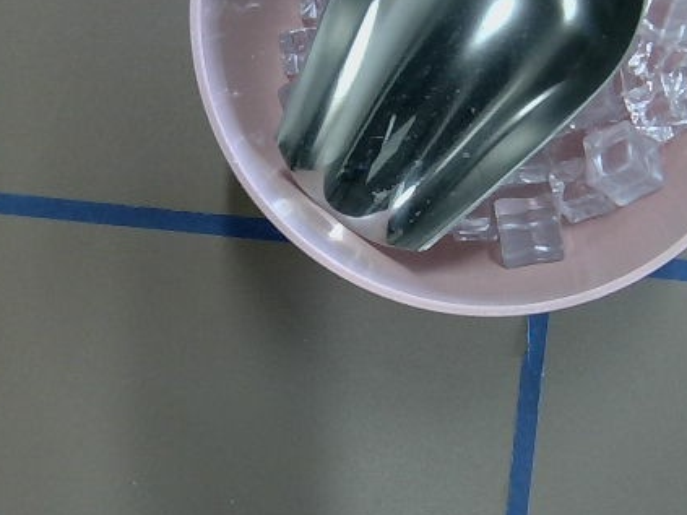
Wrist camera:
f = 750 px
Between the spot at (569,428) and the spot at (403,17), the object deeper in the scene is the spot at (569,428).
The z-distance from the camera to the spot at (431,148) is 27.7 cm.
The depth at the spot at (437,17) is 26.4 cm.
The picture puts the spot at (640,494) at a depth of 34.7 cm.
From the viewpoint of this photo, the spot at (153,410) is 35.7 cm away.
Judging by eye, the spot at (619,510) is 34.8 cm from the camera.
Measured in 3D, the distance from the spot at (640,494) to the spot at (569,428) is 4.6 cm.
